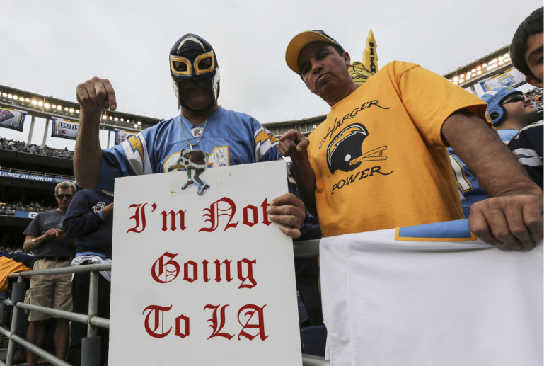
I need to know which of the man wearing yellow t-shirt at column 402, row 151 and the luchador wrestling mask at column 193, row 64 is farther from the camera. the luchador wrestling mask
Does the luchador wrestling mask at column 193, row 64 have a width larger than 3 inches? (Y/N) Y
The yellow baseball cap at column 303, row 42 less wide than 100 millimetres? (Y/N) N
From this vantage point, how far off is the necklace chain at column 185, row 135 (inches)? around 48.2 inches
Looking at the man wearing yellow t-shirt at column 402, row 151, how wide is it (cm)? around 47.9 centimetres
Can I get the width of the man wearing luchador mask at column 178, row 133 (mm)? around 500 millimetres
